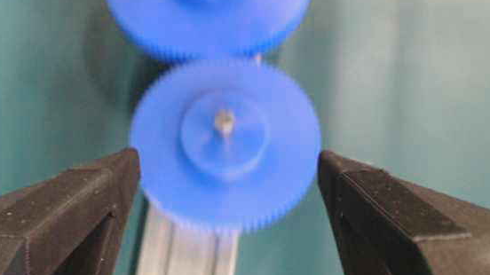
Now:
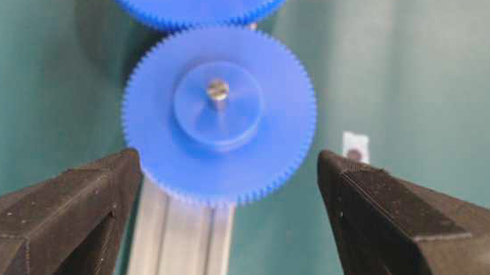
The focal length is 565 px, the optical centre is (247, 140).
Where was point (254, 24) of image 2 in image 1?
[259, 58]
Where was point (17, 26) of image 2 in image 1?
[27, 56]
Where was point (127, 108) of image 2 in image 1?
[134, 136]
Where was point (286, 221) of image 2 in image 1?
[289, 250]
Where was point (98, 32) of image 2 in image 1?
[107, 63]
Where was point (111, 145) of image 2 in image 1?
hidden
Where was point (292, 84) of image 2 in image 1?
[297, 115]
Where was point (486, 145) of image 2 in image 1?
[487, 177]
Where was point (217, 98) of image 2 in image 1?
[222, 126]
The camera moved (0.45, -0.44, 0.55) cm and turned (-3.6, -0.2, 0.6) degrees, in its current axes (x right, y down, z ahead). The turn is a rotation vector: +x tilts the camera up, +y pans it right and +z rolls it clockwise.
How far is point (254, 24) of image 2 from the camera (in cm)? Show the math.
Same point in image 1: (259, 58)
Lens distortion: small
With the camera's turn undone = (259, 58) rotated by (3.6, 0.2, -0.6) degrees = (260, 21)
Disparity in x = 260 - 254 = 6 px, too small to triangulate
Depth by eye: about 42.2 cm
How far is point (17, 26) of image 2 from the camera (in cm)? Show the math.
Same point in image 1: (27, 56)
Lens distortion: small
With the camera's turn undone = (27, 56) rotated by (3.6, 0.2, -0.6) degrees = (26, 22)
Disparity in x = 26 - 17 = 9 px, too small to triangulate
Depth by eye: about 44.0 cm
